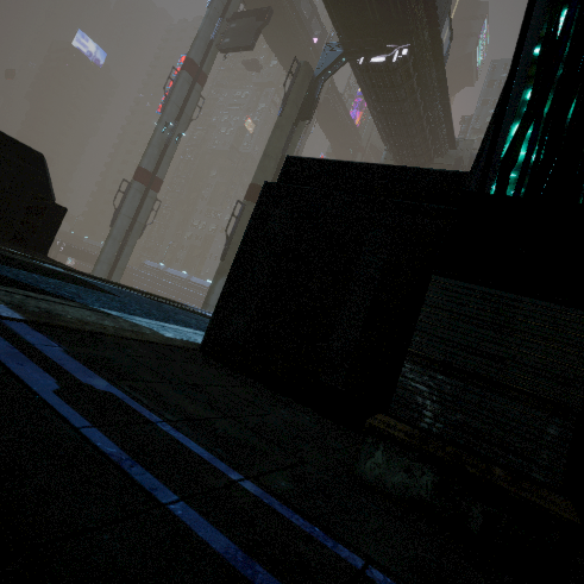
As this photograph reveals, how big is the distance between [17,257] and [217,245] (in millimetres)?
73569

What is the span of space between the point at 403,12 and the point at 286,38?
2585cm

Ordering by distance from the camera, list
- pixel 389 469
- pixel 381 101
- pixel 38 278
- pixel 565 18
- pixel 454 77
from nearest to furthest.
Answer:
pixel 389 469 → pixel 565 18 → pixel 38 278 → pixel 381 101 → pixel 454 77

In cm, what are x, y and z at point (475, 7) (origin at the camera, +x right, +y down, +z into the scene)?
(3240, -5067, 6600)

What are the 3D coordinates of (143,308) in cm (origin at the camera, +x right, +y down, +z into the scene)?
(-206, 22, 517)

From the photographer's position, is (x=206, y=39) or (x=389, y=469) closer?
(x=389, y=469)

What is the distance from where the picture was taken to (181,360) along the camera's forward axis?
2.73 metres

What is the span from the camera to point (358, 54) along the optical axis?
68.6ft

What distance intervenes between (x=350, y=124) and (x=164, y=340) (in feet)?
184

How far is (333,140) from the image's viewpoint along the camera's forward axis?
5794cm

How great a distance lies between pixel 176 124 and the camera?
27.1 metres

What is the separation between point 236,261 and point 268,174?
19.1m

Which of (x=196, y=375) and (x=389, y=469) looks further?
(x=196, y=375)

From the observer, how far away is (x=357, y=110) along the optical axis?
221ft

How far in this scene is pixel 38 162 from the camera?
757cm

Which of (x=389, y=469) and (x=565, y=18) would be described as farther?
(x=565, y=18)

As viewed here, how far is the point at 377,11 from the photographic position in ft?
62.3

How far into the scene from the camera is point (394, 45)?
2079 cm

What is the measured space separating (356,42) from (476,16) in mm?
63466

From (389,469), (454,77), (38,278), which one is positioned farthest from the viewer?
(454,77)

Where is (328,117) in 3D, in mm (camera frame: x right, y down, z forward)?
(5008, -24514, 51921)

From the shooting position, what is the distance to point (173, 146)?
27.6 meters

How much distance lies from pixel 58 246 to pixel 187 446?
65.4 m
